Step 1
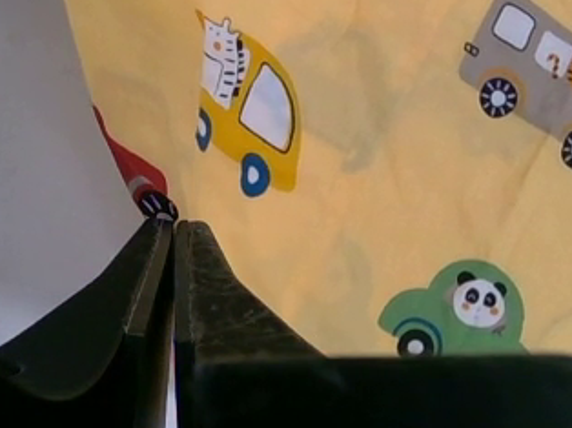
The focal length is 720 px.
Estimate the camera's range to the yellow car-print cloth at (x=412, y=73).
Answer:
32.5 centimeters
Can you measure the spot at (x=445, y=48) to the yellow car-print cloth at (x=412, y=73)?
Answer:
2.0 centimeters
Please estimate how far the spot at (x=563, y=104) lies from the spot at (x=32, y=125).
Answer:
24.8 centimeters
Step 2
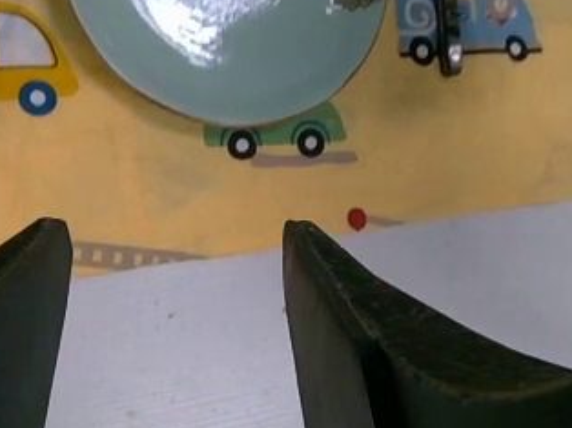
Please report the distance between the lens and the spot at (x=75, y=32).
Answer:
35.8 centimeters
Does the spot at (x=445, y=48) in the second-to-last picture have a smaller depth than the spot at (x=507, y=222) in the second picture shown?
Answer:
Yes
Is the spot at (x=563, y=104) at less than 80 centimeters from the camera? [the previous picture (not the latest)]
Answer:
Yes
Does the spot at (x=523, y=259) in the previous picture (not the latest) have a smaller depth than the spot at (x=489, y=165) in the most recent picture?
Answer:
Yes
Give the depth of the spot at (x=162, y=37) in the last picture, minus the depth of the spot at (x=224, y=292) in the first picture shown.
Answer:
27.1 centimeters
